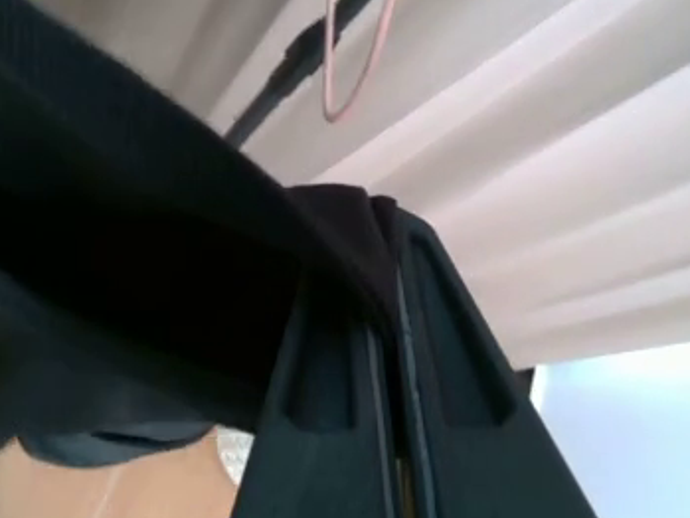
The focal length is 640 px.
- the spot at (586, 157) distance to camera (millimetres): 931
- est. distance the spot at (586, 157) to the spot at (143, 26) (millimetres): 707
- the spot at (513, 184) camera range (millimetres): 1031
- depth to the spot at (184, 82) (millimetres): 1131
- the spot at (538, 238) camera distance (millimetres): 1145
